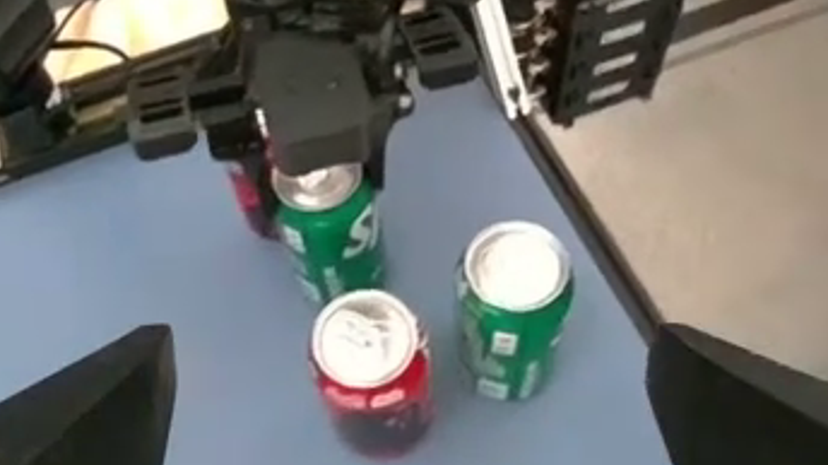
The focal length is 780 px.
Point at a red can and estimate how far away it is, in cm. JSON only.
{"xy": [371, 365], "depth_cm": 39.8}
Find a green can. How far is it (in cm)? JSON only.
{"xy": [516, 263], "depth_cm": 41.7}
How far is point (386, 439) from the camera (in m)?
0.453
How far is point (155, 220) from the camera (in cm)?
60.9
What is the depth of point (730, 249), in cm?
140.6
